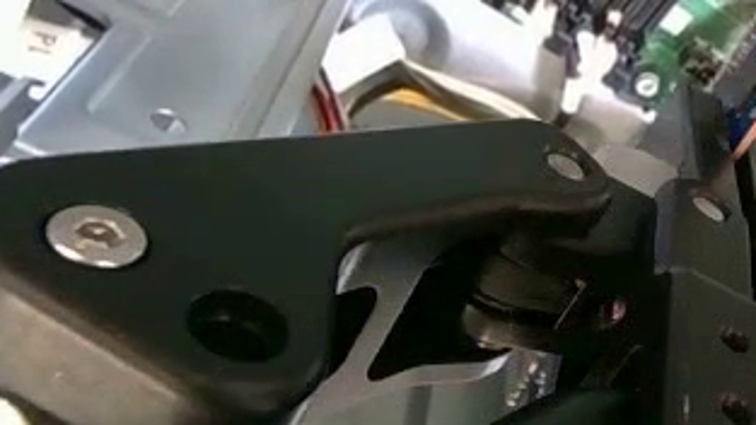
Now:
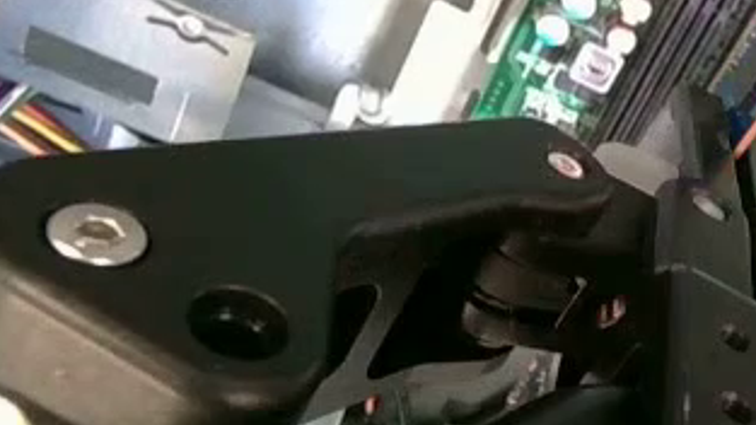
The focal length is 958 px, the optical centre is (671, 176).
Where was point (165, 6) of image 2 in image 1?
out of view
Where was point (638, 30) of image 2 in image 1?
out of view
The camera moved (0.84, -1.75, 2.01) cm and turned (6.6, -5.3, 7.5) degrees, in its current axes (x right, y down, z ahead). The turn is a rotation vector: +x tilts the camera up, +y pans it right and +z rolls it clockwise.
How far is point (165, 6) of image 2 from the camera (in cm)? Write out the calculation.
In image 1: out of view, so can't triangulate
Depth by eye ≈ 19.8 cm
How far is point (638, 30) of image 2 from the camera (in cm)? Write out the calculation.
In image 1: out of view, so can't triangulate
Depth by eye ≈ 24.7 cm
